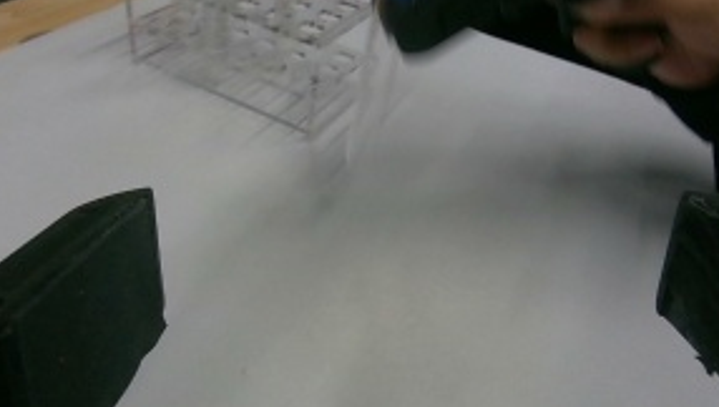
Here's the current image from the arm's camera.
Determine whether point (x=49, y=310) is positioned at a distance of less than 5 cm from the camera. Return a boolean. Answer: False
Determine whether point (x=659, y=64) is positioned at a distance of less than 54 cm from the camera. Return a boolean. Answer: True
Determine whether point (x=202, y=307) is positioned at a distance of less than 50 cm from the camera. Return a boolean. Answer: True
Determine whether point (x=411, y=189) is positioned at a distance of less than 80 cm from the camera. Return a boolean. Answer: True
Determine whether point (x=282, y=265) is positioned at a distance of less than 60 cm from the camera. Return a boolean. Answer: True
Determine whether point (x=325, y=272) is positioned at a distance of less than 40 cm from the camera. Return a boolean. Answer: True
